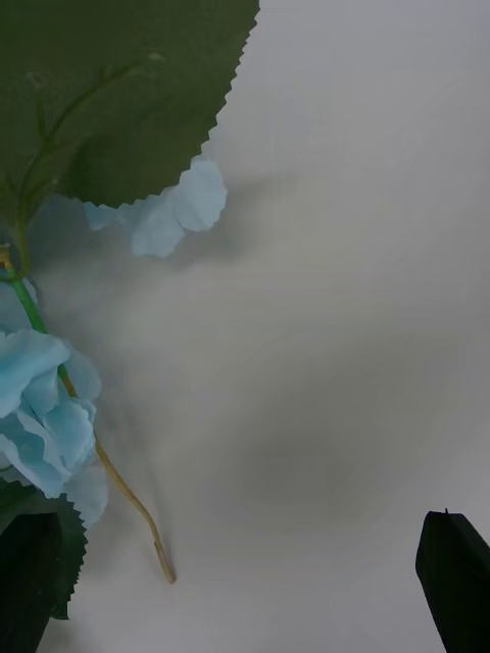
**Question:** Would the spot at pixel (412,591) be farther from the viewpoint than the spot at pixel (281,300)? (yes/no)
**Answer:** Yes

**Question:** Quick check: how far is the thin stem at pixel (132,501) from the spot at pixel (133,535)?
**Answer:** 2.2 cm

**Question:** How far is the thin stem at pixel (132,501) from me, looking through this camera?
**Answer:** 23.0 cm

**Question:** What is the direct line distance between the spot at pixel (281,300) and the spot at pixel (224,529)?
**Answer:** 14.5 cm

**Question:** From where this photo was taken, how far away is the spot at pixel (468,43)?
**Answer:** 23.1 cm

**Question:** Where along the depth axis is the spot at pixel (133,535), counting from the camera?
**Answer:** 23.3 cm

